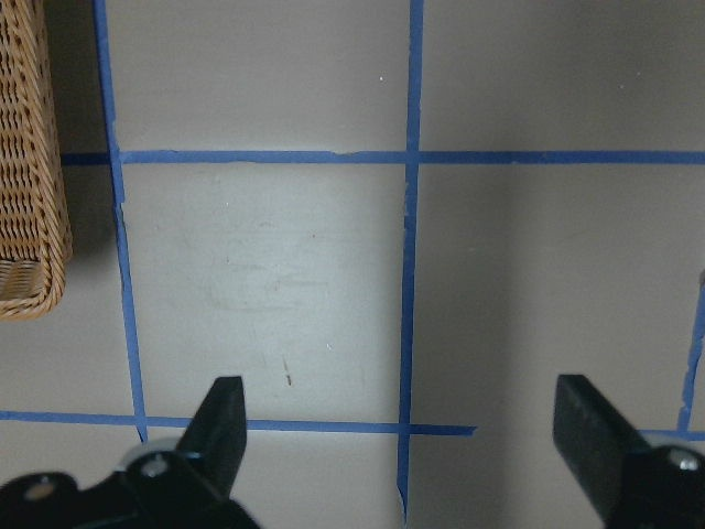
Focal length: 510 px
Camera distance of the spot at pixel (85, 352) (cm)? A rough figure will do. ~46 cm.
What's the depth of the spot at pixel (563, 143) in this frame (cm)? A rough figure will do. ~40 cm.
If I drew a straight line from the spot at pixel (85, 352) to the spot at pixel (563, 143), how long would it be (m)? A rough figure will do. ~0.45 m.
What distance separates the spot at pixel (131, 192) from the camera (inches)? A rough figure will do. ~17 in.
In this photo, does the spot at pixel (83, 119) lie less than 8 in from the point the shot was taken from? Nope.
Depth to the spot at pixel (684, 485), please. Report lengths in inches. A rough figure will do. ~4 in.
